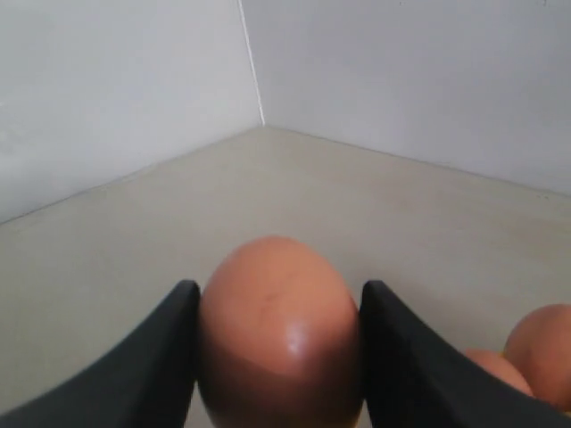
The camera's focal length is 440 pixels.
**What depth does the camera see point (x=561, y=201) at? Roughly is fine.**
41 centimeters

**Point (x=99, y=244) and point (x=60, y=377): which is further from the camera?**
Point (x=99, y=244)

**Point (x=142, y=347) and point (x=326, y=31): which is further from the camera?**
Point (x=326, y=31)

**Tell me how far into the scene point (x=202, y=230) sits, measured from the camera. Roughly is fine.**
48 centimeters

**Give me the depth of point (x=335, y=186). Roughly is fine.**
53 centimeters

